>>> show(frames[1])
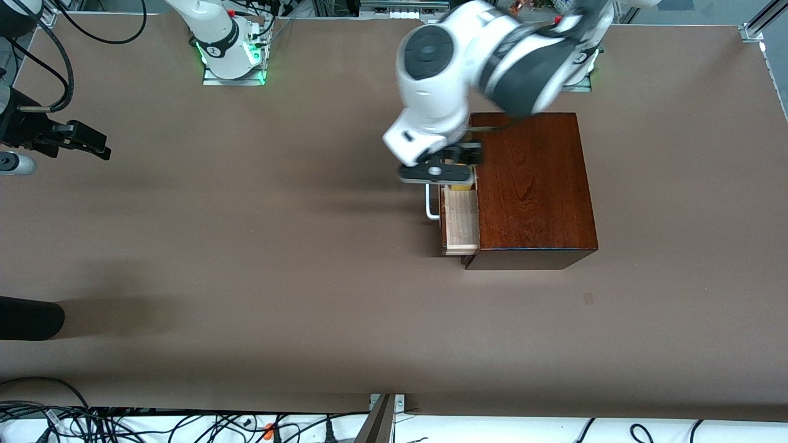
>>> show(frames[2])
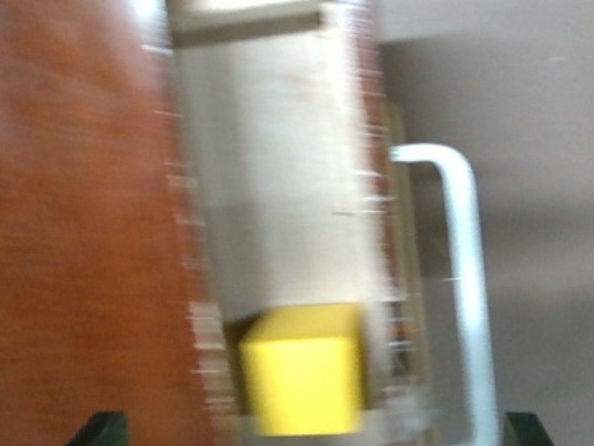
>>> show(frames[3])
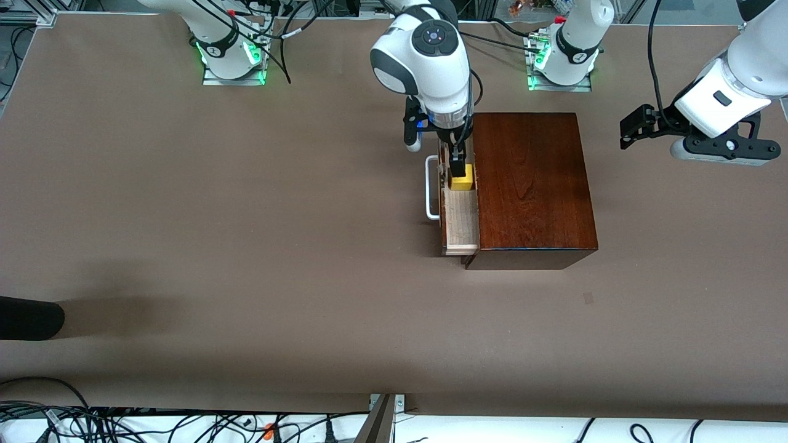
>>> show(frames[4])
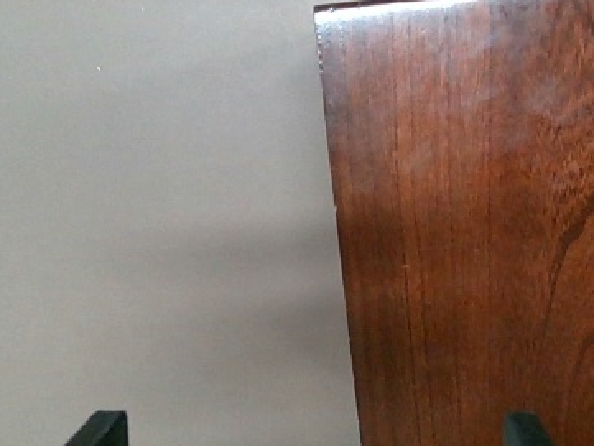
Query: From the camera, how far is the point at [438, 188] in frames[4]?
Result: The distance from the camera to the point at [438, 188] in frames[4] comes out to 35.8 centimeters.
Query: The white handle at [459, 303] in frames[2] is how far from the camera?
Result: The white handle at [459, 303] in frames[2] lies at roughly 45.6 centimeters from the camera.
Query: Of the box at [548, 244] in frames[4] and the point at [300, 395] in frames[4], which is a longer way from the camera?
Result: From the camera's viewpoint, the farther of the box at [548, 244] in frames[4] and the point at [300, 395] in frames[4] is the point at [300, 395] in frames[4].
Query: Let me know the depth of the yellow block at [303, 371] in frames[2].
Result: The distance between the lens and the yellow block at [303, 371] in frames[2] is 30.5 centimeters.
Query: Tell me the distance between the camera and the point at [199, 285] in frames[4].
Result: The distance from the camera to the point at [199, 285] in frames[4] is 60.5 centimeters.
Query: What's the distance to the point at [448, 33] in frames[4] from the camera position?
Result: The point at [448, 33] in frames[4] appears at a camera distance of 33.9 centimeters.
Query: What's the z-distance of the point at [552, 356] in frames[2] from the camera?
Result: The point at [552, 356] in frames[2] lies at roughly 44.9 centimeters from the camera.
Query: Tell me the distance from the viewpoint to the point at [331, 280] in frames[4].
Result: The point at [331, 280] in frames[4] appears at a camera distance of 59.4 centimeters.
